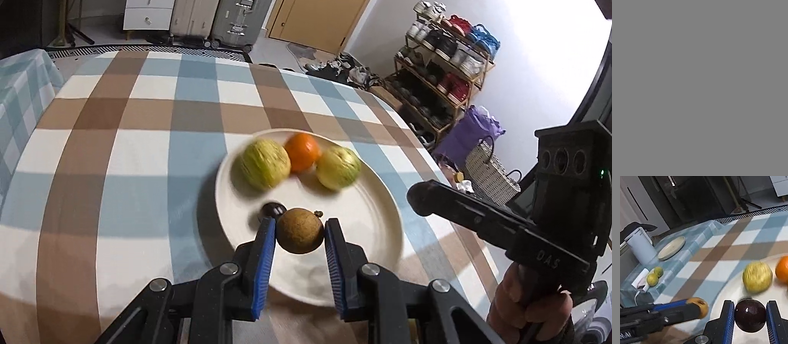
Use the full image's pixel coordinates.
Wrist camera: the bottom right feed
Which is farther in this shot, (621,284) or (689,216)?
(689,216)

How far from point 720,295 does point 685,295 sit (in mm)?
136

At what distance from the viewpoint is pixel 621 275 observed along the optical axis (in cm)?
124.2

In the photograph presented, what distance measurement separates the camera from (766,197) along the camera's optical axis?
196.9 centimetres

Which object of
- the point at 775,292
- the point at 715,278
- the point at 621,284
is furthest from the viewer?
the point at 621,284

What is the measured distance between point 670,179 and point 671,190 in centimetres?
19.5

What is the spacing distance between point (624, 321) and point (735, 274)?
25.6cm

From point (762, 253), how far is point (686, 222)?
252.5 centimetres

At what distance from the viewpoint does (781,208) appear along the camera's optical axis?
5.193 ft

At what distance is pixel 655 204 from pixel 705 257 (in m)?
2.786

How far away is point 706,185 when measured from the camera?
1994 millimetres

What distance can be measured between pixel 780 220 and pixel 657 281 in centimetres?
58.0

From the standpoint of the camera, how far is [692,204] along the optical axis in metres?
2.384

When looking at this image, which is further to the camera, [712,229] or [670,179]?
[670,179]

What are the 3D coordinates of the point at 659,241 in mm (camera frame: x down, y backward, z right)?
(-152, -1442, -379)

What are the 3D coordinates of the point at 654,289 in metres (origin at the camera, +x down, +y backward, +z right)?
(0.126, -0.755, -0.227)

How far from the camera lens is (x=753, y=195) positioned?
2.226 metres

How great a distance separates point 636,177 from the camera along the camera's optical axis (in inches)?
107.73

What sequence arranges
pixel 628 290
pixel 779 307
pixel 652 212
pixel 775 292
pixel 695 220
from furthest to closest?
1. pixel 652 212
2. pixel 695 220
3. pixel 628 290
4. pixel 775 292
5. pixel 779 307

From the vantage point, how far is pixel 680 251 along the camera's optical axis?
0.937 m

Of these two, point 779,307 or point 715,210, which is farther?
point 715,210

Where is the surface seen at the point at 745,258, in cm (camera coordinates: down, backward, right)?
(-0.4, -37.8, 9.2)

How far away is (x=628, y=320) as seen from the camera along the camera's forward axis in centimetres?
14.2
